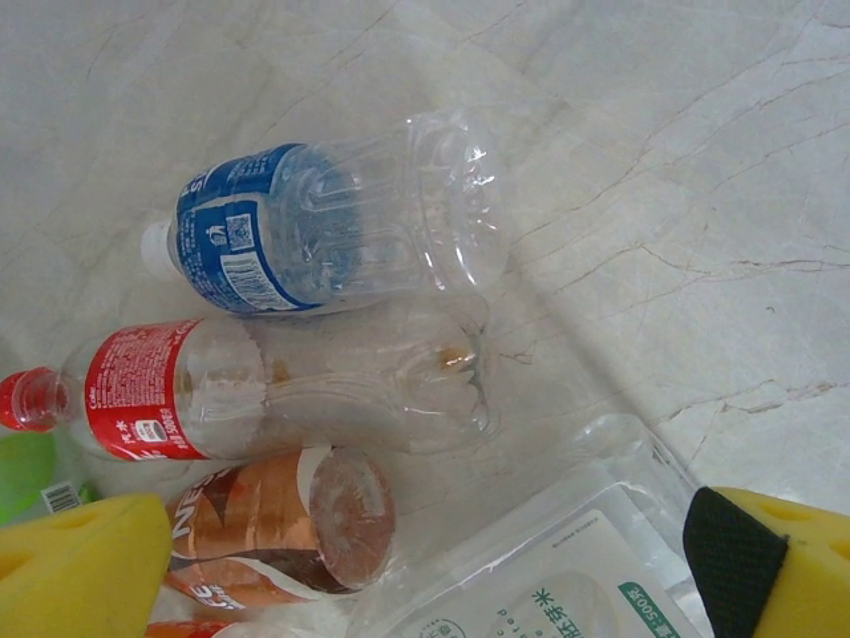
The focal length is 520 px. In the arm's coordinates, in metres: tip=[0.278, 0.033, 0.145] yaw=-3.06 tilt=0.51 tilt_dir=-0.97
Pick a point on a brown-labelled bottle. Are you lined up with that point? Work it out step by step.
Brown-labelled bottle: at (291, 524)
Going straight down, the gripper lands at: (511, 395)
Offset right in the image ≈ -0.072 m
Offset up in the image ≈ -0.039 m
Image right, in the arm's axes = (cos(yaw), sin(yaw)) = (cos(-3.06), sin(-3.06)) = (-0.997, -0.082)
Image up, in the arm's axes = (-sin(yaw), cos(yaw)) = (0.082, -0.997)
Move = offset right × image right + offset up × image up = -0.072 × (-0.997, -0.082) + (-0.039) × (0.082, -0.997) = (0.069, 0.045) m
New position = tip + move = (0.278, 0.033) + (0.069, 0.045) = (0.347, 0.078) m
Distance to move = √(0.069² + 0.045²) = 0.082 m
Lined up (within 0.02 m)? 0.082 ≥ 0.02, so no
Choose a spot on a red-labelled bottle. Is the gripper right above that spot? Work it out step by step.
Red-labelled bottle: at (266, 391)
Going straight down, the gripper lands at: (511, 395)
Offset right in the image ≈ -0.092 m
Offset up in the image ≈ 0.006 m
Image right, in the arm's axes = (cos(yaw), sin(yaw)) = (cos(-3.06), sin(-3.06)) = (-0.997, -0.082)
Image up, in the arm's axes = (-sin(yaw), cos(yaw)) = (0.082, -0.997)
Move = offset right × image right + offset up × image up = -0.092 × (-0.997, -0.082) + 0.006 × (0.082, -0.997) = (0.092, 0.002) m
New position = tip + move = (0.278, 0.033) + (0.092, 0.002) = (0.370, 0.035) m
Distance to move = √(0.092² + 0.002²) = 0.092 m
Lined up (within 0.02 m)? 0.092 ≥ 0.02, so no
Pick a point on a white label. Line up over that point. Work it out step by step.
White label: at (571, 572)
Going straight down, the gripper lands at: (511, 395)
Offset right in the image ≈ 0.024 m
Offset up in the image ≈ -0.049 m
Image right, in the arm's axes = (cos(yaw), sin(yaw)) = (cos(-3.06), sin(-3.06)) = (-0.997, -0.082)
Image up, in the arm's axes = (-sin(yaw), cos(yaw)) = (0.082, -0.997)
Move = offset right × image right + offset up × image up = 0.024 × (-0.997, -0.082) + (-0.049) × (0.082, -0.997) = (-0.028, 0.047) m
New position = tip + move = (0.278, 0.033) + (-0.028, 0.047) = (0.250, 0.080) m
Distance to move = √((-0.028)² + 0.047²) = 0.055 m
Lined up to begin with (within 0.02 m)? 0.055 ≥ 0.02, so no
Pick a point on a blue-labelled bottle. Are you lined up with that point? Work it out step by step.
Blue-labelled bottle: at (332, 226)
Going straight down, the gripper lands at: (511, 395)
Offset right in the image ≈ -0.051 m
Offset up in the image ≈ 0.064 m
Image right, in the arm's axes = (cos(yaw), sin(yaw)) = (cos(-3.06), sin(-3.06)) = (-0.997, -0.082)
Image up, in the arm's axes = (-sin(yaw), cos(yaw)) = (0.082, -0.997)
Move = offset right × image right + offset up × image up = -0.051 × (-0.997, -0.082) + 0.064 × (0.082, -0.997) = (0.056, -0.060) m
New position = tip + move = (0.278, 0.033) + (0.056, -0.060) = (0.334, -0.027) m
Distance to move = √(0.056² + (-0.060)²) = 0.082 m
Lined up (within 0.02 m)? 0.082 ≥ 0.02, so no
